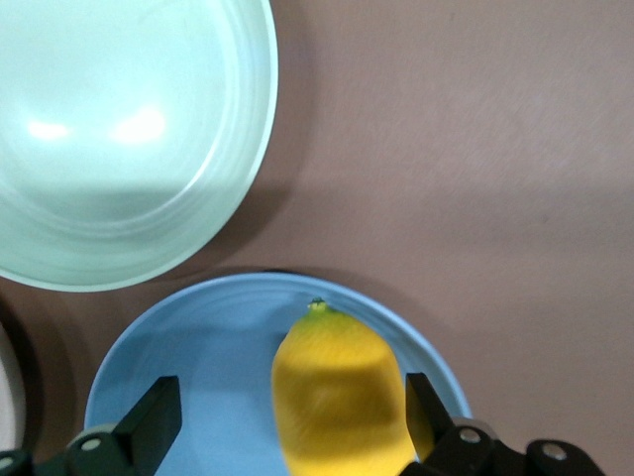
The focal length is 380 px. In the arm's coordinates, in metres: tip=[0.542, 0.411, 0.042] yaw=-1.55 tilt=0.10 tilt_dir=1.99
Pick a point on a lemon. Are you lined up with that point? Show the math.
Lemon: pixel (335, 377)
Where the gripper would land: (294, 379)
Error right in the picture ≈ 0.018 m
Error up in the picture ≈ 0.008 m
Picture right, in the arm's axes = (cos(yaw), sin(yaw)) = (cos(-1.55), sin(-1.55)) = (0.021, -1.000)
Picture up, in the arm's axes = (-sin(yaw), cos(yaw)) = (1.000, 0.021)
Move = error right × picture right + error up × picture up = 0.018 × (0.021, -1.000) + 0.008 × (1.000, 0.021) = (0.008, -0.018) m
Target = tip + move = (0.542, 0.411) + (0.008, -0.018) = (0.550, 0.393) m
Distance to move = √(0.008² + (-0.018)²) = 0.01970 m
Lined up (within 0.02 m)? 0.01970 < 0.02, so yes
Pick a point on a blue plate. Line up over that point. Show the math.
Blue plate: pixel (214, 334)
Where the gripper would land: (294, 379)
Error right in the picture ≈ -0.046 m
Error up in the picture ≈ 0.006 m
Picture right, in the arm's axes = (cos(yaw), sin(yaw)) = (cos(-1.55), sin(-1.55)) = (0.021, -1.000)
Picture up, in the arm's axes = (-sin(yaw), cos(yaw)) = (1.000, 0.021)
Move = error right × picture right + error up × picture up = -0.046 × (0.021, -1.000) + 0.006 × (1.000, 0.021) = (0.005, 0.046) m
Target = tip + move = (0.542, 0.411) + (0.005, 0.046) = (0.547, 0.457) m
Distance to move = √(0.005² + 0.046²) = 0.046 m
Lined up to begin with (within 0.02 m)? 0.046 ≥ 0.02, so no
